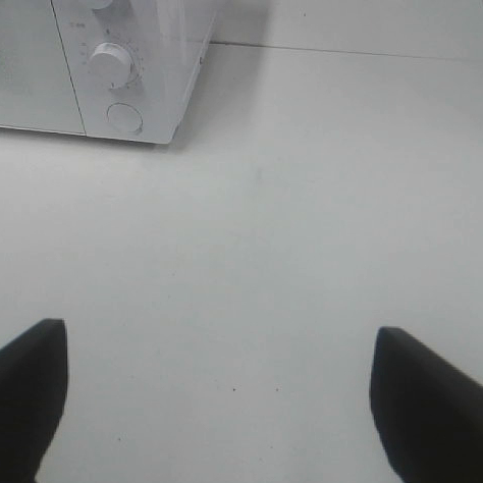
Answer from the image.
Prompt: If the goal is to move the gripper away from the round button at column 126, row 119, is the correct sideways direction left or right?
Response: right

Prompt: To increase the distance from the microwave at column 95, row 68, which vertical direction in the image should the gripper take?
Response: down

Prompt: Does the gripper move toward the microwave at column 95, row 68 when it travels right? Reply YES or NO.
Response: NO

